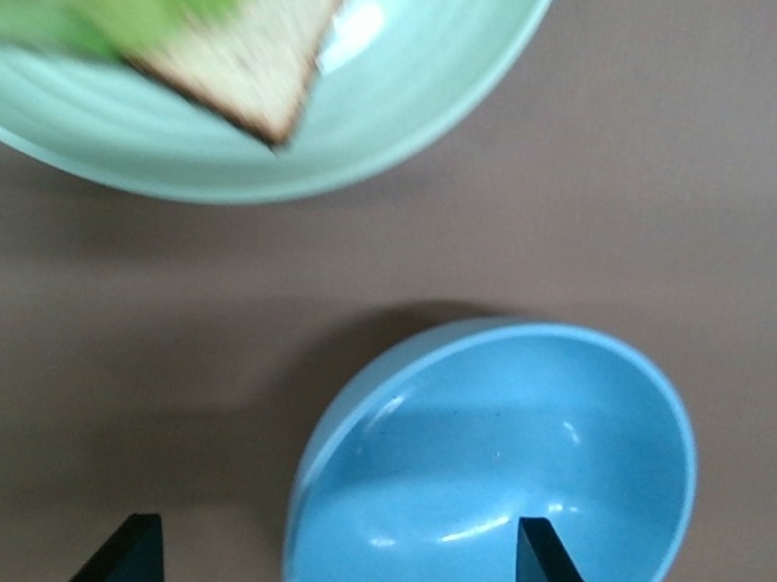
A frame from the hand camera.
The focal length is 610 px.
1. How far away is the green bowl at (446, 7) from the hand's fingertips?
The fingertips are 156 mm from the green bowl at (446, 7).
